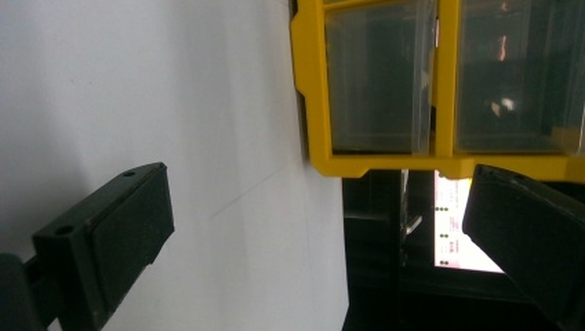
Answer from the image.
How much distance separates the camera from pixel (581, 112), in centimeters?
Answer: Approx. 19.3 centimeters
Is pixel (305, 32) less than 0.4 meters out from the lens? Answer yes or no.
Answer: Yes
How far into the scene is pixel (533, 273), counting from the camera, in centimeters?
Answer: Approx. 7.2 centimeters
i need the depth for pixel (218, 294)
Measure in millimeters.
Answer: Approx. 155 millimeters
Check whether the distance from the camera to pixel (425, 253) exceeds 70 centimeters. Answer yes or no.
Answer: Yes
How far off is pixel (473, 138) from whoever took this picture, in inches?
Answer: Approx. 8.7 inches
